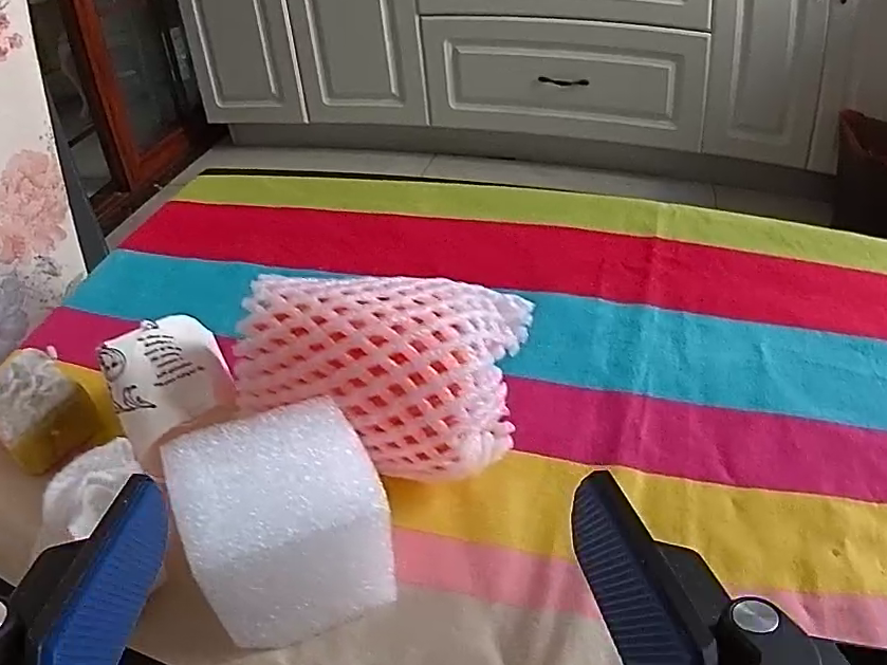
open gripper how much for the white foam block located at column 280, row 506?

Approx. 2.3in.

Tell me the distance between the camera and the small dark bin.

Approx. 40.6in.

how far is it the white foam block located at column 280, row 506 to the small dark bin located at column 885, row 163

Approx. 57.4in.

